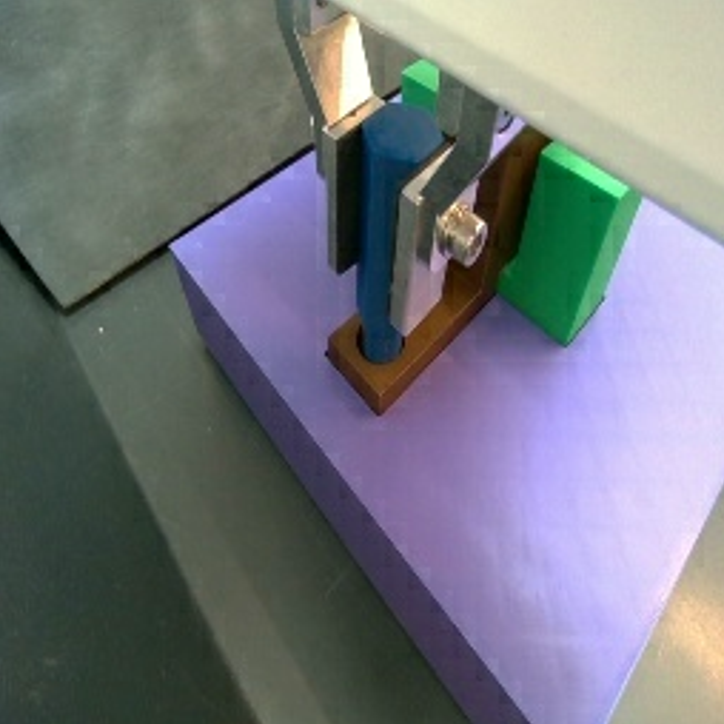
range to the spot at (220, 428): 24 cm
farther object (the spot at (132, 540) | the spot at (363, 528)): the spot at (132, 540)
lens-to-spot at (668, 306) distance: 20 cm
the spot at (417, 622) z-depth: 16 cm
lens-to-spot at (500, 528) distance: 15 cm
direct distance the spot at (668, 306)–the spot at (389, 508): 14 cm
